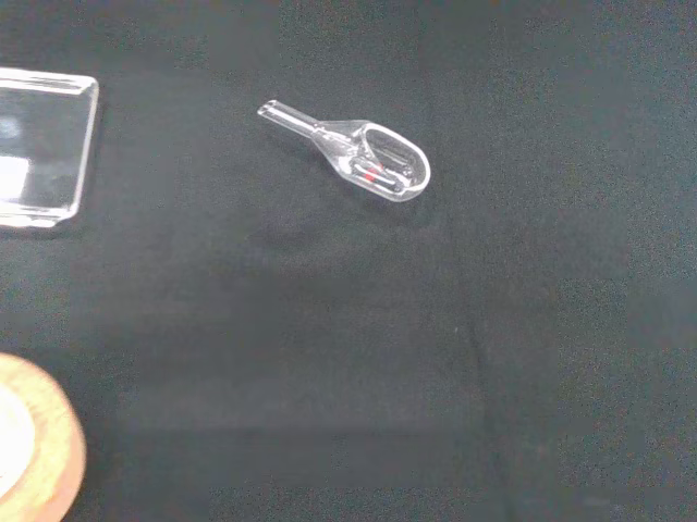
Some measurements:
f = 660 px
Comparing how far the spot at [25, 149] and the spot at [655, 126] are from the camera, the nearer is the spot at [25, 149].
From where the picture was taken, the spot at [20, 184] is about 34 cm away.
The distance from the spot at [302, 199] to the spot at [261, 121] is 6 cm.
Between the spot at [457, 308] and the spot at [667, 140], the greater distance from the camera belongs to the spot at [667, 140].
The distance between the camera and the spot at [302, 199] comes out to 38 cm.
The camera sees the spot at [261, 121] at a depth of 40 cm.
